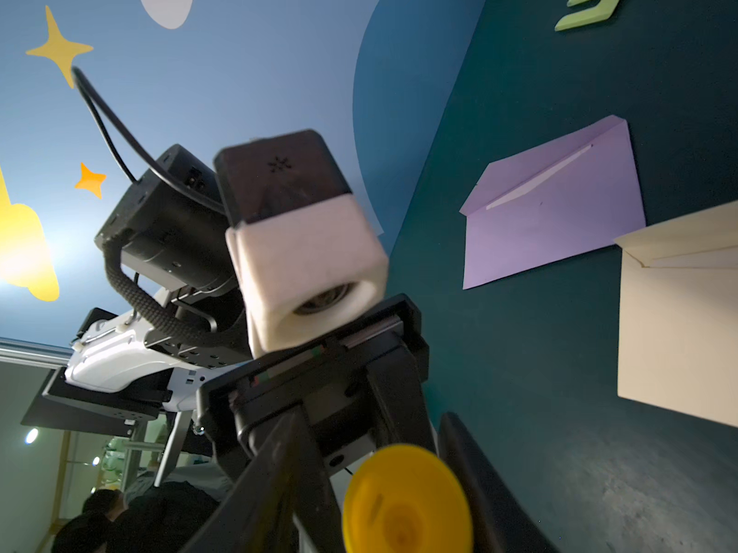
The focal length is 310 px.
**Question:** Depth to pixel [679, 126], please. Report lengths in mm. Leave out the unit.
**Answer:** 248

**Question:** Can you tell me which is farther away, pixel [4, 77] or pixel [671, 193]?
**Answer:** pixel [4, 77]

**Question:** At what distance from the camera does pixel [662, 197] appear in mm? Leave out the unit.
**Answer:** 249

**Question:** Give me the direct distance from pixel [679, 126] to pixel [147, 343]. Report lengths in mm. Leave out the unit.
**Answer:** 476

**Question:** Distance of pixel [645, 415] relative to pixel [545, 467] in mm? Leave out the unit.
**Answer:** 95

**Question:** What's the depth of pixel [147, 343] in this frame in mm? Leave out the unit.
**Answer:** 272

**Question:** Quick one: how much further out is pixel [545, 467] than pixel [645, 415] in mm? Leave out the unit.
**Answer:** 57

